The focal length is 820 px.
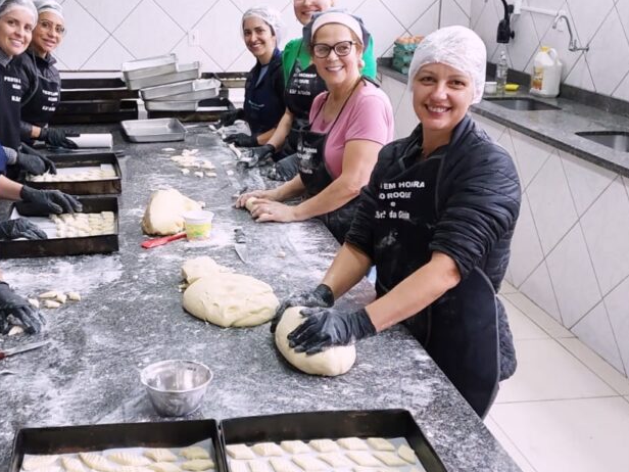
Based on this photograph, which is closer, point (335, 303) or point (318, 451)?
point (318, 451)

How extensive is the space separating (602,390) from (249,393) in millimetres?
2344

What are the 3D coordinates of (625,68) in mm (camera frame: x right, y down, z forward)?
(1616, -871, 4609)

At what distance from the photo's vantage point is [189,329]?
1.98 metres

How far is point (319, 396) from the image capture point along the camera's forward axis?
5.54ft

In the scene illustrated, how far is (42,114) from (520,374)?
8.63 feet

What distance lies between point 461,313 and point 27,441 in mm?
1074

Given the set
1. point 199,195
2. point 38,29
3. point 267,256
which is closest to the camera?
point 267,256

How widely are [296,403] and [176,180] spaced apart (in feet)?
6.32

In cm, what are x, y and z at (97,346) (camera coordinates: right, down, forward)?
(-51, 26, 187)

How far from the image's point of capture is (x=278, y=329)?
1.89 metres

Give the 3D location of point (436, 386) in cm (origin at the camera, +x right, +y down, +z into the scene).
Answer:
(26, 32, 177)

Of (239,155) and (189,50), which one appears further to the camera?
(189,50)

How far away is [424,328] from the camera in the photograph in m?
2.08

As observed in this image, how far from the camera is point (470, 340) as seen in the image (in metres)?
2.04

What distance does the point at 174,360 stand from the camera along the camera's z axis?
5.86ft

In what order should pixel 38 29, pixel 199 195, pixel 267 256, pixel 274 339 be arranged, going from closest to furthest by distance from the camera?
1. pixel 274 339
2. pixel 267 256
3. pixel 199 195
4. pixel 38 29

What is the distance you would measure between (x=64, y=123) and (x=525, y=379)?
9.31ft

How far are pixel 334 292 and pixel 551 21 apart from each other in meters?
3.70

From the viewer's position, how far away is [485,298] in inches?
79.4

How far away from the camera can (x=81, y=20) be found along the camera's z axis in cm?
573

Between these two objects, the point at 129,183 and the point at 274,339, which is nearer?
the point at 274,339

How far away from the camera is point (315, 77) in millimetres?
3822
